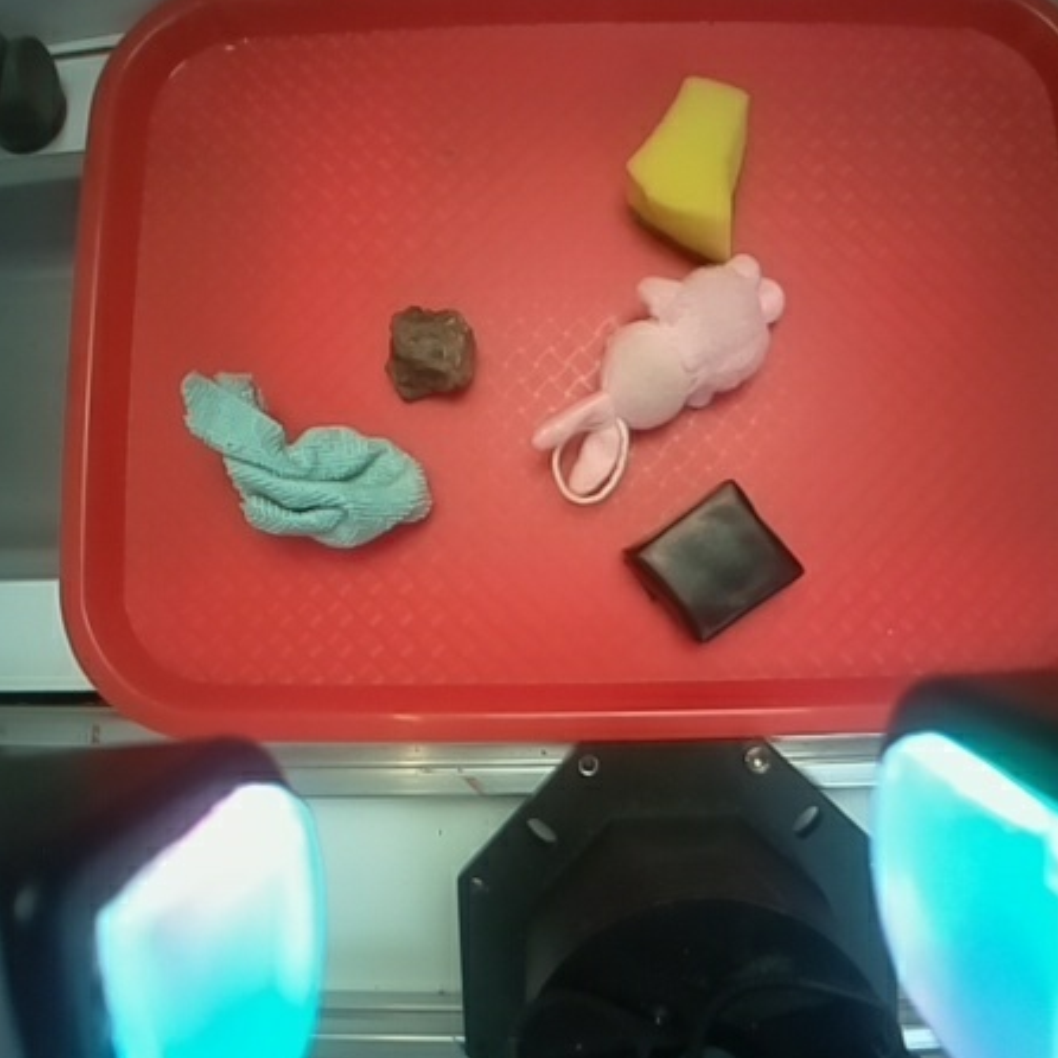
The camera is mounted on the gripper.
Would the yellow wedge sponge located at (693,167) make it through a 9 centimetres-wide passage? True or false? True
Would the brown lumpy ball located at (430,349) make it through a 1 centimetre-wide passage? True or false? False
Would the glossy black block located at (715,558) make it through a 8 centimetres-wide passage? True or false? True
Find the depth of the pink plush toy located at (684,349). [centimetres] 25.9 centimetres
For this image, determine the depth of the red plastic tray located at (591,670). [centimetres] 28.7 centimetres
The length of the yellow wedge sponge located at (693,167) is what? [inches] 2.3 inches
